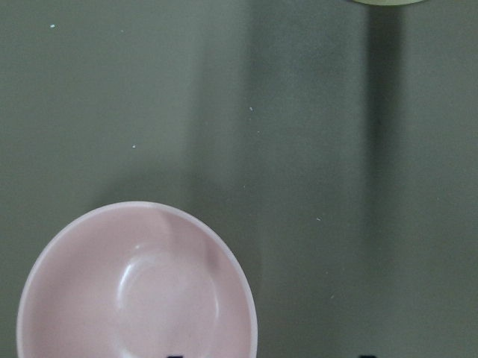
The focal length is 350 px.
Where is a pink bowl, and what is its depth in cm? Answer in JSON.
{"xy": [137, 281], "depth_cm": 23.8}
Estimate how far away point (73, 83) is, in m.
0.273
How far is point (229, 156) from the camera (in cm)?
24.8
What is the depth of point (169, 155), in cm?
25.4
